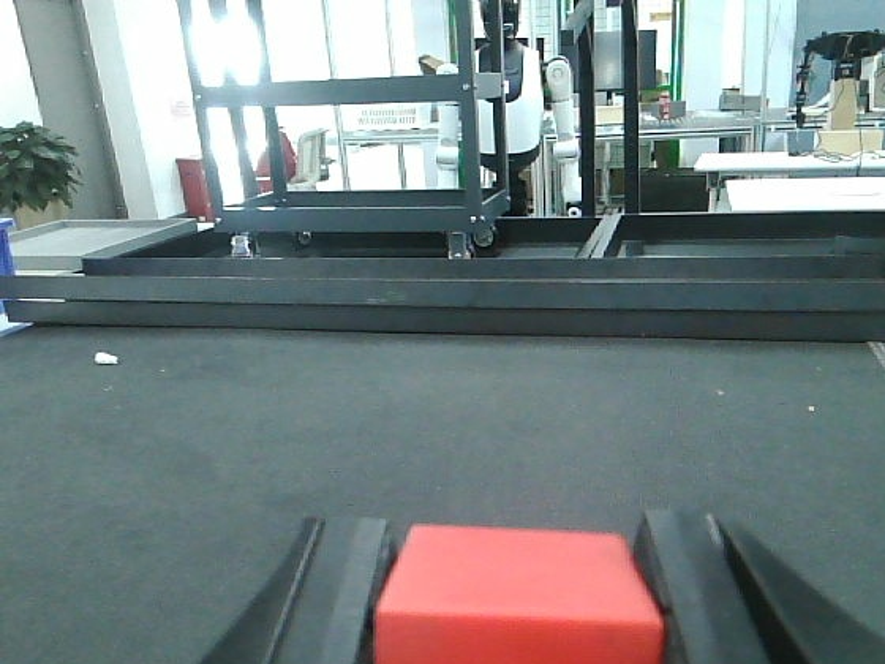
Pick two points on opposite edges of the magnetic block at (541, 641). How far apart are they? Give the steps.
Physical span ≈ 3.1 cm
Edge pixels: (375, 641), (662, 641)
Span in the image = 662 - 375 = 287 px
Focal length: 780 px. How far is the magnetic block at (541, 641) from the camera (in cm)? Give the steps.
Depth = focal length · physical span / span in the image = 780 · 3.1 / 287 = 8.4 cm
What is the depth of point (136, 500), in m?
0.704
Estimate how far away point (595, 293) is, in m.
1.023
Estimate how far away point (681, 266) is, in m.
1.250
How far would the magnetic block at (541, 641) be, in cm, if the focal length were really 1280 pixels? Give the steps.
Depth = focal length · physical span / span in the image = 1280 · 3.1 / 287 = 13.8 cm
